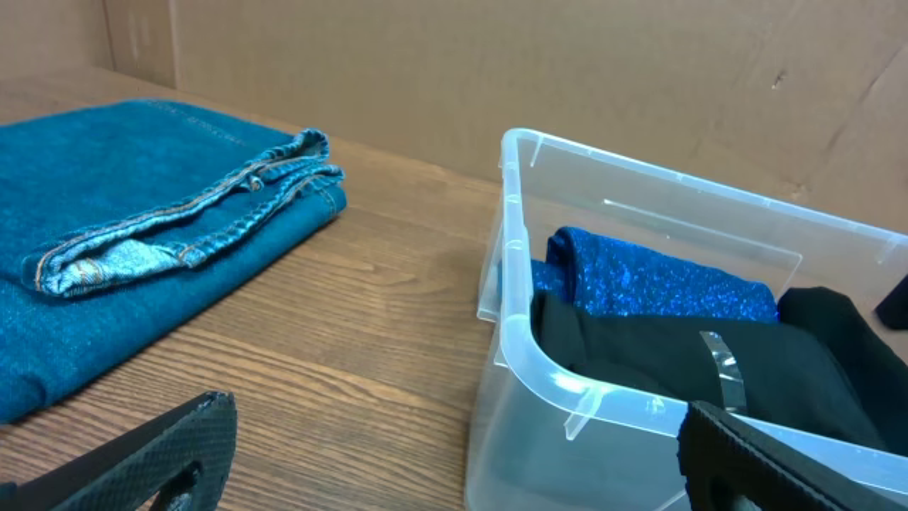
Measured at the fingertips, my distance to the blue cloth at pixel (606, 276) is 26.9 cm.
The move that takes the tool tip to the container at pixel (572, 433), in its own frame, is 4.3 cm right, 5.8 cm down and 5.0 cm forward.
The horizontal offset in the image from the tool tip to the black garment at pixel (817, 310) is 26.2 cm right.
The range from the camera to the black garment at pixel (817, 310) is 33.0 cm.
